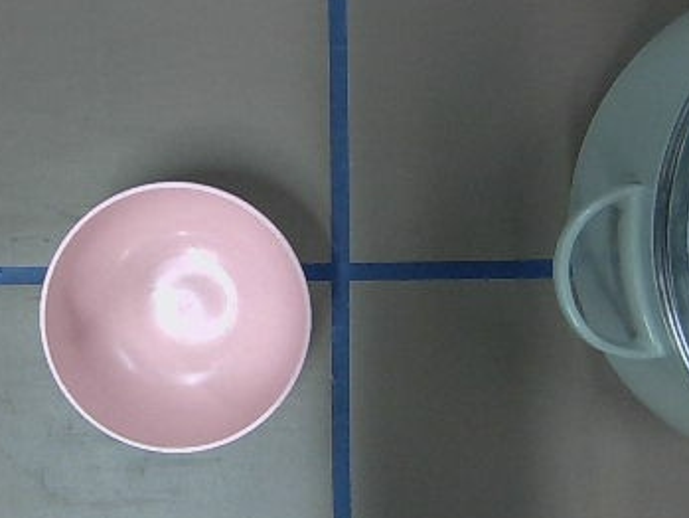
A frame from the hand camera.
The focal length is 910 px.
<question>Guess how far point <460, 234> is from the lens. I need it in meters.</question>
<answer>roughly 0.505 meters</answer>
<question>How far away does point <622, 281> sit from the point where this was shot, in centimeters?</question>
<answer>roughly 41.3 centimeters</answer>
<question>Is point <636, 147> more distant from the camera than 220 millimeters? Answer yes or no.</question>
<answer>yes</answer>
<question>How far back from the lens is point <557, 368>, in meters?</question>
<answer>roughly 0.512 meters</answer>
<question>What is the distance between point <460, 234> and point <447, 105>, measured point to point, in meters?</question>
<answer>roughly 0.070 meters</answer>
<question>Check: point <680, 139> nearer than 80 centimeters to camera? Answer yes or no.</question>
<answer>yes</answer>
